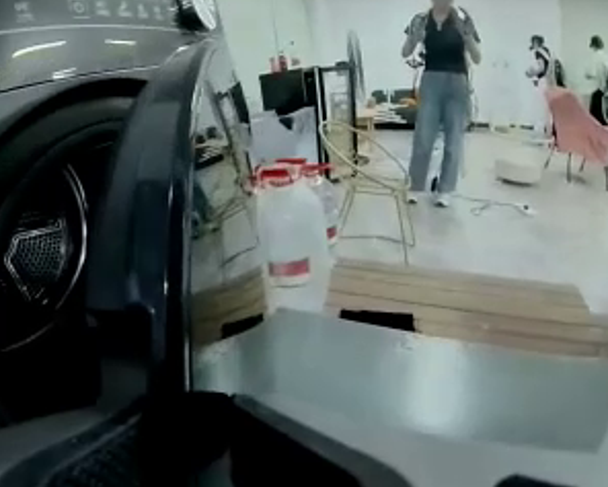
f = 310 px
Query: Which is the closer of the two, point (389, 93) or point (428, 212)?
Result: point (428, 212)
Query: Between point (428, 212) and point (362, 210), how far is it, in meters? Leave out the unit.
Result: 0.49
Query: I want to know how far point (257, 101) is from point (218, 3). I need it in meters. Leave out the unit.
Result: 0.93
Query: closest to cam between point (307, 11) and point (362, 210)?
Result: point (362, 210)
